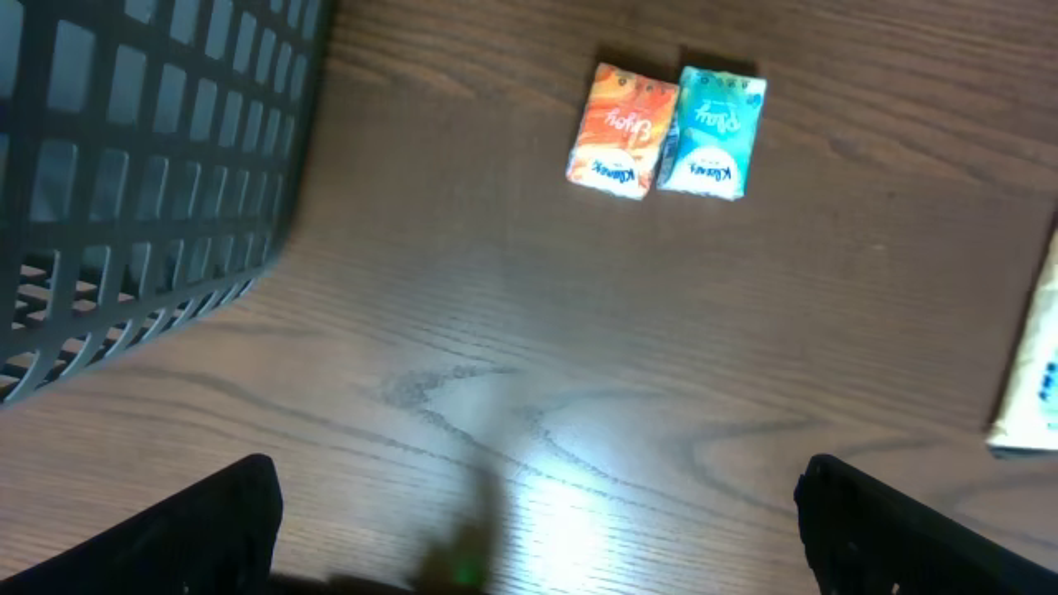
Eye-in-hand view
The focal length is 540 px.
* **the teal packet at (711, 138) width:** 0.05 m
